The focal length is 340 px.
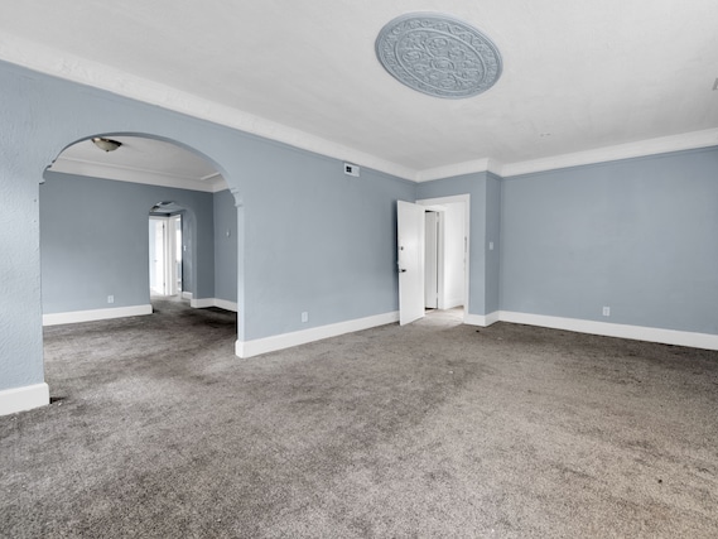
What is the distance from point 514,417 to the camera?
2.39 metres

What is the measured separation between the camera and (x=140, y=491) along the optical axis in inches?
66.4

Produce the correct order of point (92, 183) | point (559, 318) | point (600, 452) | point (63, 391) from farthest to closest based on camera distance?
1. point (92, 183)
2. point (559, 318)
3. point (63, 391)
4. point (600, 452)

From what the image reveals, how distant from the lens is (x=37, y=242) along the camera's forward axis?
2.61 m

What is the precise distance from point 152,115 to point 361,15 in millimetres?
2106

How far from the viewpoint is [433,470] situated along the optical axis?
5.96 ft

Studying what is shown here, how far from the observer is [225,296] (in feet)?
24.4

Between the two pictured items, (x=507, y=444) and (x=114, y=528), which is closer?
(x=114, y=528)

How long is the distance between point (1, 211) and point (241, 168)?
1.88 metres

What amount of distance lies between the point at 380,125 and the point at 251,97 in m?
1.42

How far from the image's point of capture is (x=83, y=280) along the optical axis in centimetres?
604

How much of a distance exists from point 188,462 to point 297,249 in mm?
2709

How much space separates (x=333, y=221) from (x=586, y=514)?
3.93 m

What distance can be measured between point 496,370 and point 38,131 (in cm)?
429

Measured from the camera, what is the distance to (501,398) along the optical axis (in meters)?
2.71

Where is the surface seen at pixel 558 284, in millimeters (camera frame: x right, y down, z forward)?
(3076, 234, 5136)

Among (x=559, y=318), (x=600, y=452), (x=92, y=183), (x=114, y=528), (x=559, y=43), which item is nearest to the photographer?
(x=114, y=528)

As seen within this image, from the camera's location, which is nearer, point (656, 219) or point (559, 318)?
point (656, 219)

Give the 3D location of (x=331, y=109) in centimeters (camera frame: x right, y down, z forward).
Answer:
(-28, -164, 352)

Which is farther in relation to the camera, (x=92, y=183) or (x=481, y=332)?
(x=92, y=183)

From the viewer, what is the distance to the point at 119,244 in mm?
6423

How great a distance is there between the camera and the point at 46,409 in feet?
8.52

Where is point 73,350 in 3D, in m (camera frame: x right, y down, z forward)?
(-3.37, 0.96, 4.20)
